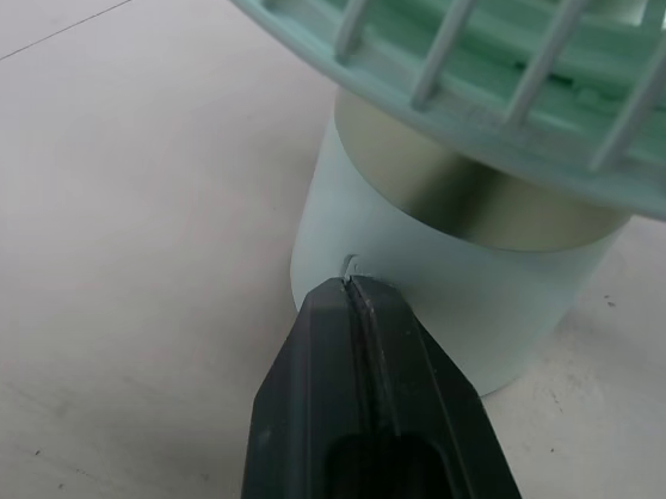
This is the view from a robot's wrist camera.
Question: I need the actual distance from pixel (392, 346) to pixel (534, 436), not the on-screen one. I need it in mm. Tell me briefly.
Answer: They're about 74 mm apart.

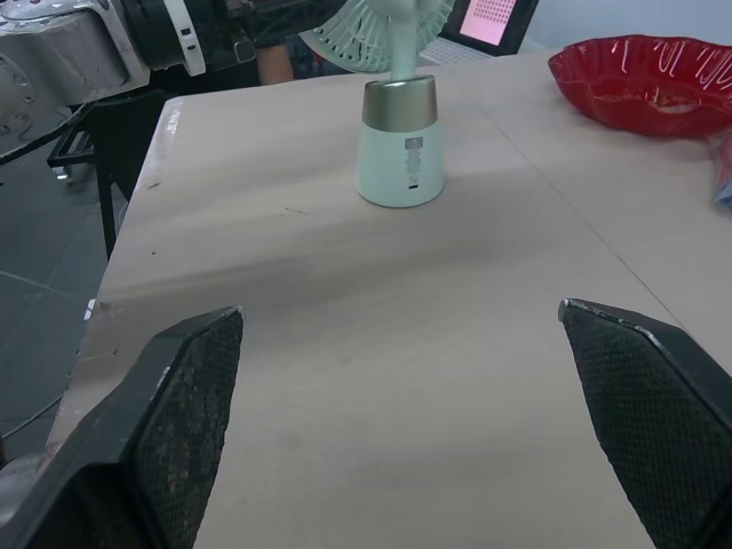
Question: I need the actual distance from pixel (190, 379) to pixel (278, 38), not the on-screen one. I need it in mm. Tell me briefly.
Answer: They're about 280 mm apart.

